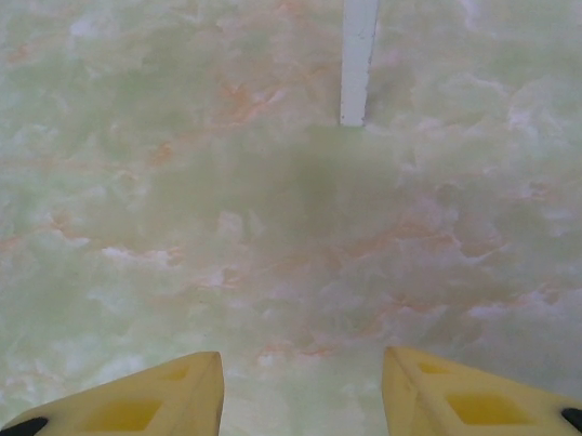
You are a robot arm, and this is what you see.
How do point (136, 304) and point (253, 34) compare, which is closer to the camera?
Point (136, 304).

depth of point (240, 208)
Approximately 213 mm.

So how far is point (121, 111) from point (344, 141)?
Approximately 127 mm.

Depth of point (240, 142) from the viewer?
Approximately 224 mm.

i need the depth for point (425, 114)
Approximately 220 mm.

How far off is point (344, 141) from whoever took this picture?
Approximately 219 mm.

